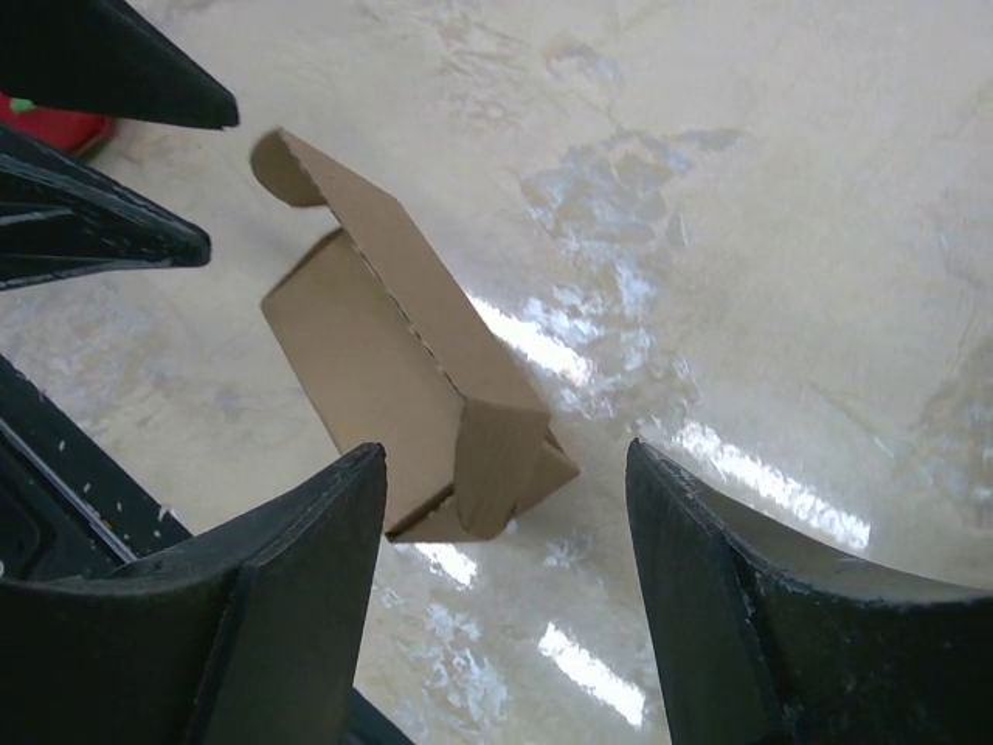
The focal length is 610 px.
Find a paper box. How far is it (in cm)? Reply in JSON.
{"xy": [401, 368], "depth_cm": 21.1}
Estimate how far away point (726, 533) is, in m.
0.088
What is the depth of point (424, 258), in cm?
22.1
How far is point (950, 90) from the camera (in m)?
0.286
